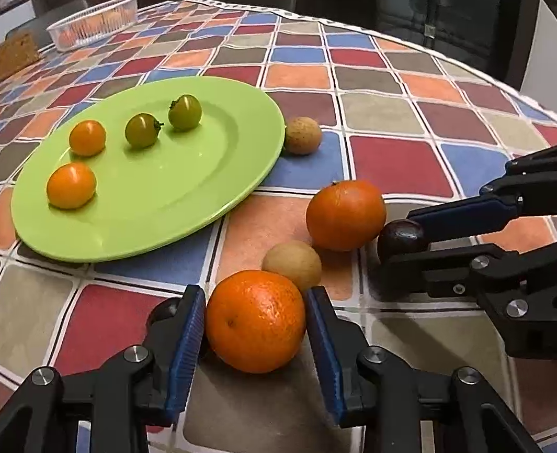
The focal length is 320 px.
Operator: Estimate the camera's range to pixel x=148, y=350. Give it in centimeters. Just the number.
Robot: 7.8
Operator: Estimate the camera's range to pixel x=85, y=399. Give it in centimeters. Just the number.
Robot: 6.1
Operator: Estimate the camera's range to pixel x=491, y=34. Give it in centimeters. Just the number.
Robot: 86.1
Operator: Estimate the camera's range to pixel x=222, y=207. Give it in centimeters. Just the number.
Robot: 16.7
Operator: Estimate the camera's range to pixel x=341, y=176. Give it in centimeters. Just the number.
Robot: 20.9
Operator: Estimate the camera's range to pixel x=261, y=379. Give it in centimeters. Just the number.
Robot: 12.7
